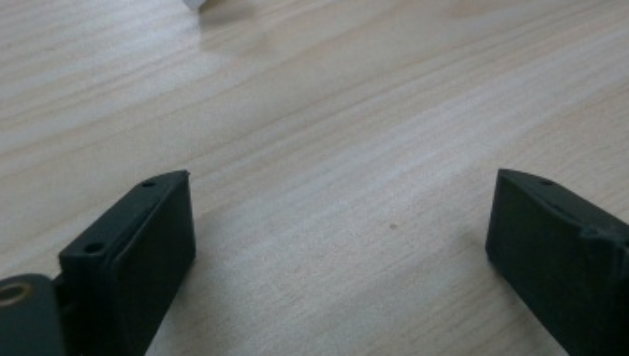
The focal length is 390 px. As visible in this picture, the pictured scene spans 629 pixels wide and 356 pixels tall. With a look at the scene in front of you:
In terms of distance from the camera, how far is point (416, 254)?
0.103m

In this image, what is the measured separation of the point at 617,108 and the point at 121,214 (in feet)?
0.487

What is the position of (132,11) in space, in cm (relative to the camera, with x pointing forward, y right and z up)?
(14.4, -6.9, 6.3)

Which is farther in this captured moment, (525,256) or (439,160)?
(439,160)

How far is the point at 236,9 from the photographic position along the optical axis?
14.6cm

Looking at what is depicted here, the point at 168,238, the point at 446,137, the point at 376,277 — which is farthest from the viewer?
the point at 446,137

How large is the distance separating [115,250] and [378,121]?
0.280 ft

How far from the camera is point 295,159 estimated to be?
0.116 metres

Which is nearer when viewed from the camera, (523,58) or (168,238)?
(168,238)

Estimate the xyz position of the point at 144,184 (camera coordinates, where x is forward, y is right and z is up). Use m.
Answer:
(0.080, -0.035, -0.001)

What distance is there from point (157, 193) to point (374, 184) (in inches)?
2.36

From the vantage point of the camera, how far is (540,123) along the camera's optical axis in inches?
4.86

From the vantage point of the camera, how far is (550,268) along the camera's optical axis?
7.3 centimetres

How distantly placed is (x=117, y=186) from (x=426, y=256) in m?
0.088

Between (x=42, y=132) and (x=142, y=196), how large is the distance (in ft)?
0.229

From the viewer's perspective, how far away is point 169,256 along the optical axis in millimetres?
77

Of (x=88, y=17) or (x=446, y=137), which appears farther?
(x=88, y=17)

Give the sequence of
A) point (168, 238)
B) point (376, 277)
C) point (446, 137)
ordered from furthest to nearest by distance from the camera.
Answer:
point (446, 137) > point (376, 277) > point (168, 238)

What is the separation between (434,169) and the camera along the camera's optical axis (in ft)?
0.377

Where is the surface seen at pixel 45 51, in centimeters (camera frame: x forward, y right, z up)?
(13.4, -9.4, 4.5)

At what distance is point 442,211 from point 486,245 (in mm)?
14

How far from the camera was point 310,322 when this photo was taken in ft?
0.311

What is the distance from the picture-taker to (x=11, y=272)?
3.90 inches
